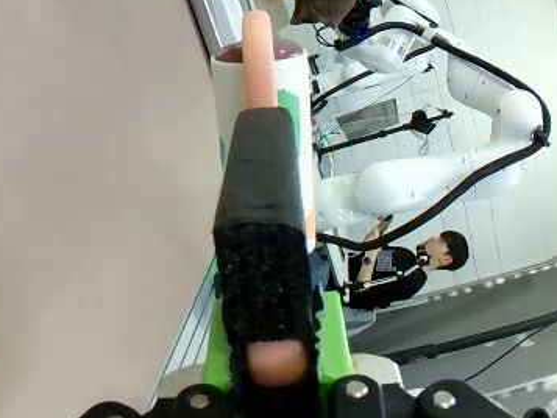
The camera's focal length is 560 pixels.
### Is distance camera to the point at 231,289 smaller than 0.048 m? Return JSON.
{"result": false}

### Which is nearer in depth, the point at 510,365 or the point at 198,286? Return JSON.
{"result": "point at 198,286"}

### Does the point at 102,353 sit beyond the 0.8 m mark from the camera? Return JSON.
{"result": false}

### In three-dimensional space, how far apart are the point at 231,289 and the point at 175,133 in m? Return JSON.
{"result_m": 0.562}

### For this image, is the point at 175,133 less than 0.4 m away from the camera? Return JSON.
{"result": false}

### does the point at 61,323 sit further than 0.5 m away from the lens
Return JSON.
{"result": false}

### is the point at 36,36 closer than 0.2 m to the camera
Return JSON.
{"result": false}

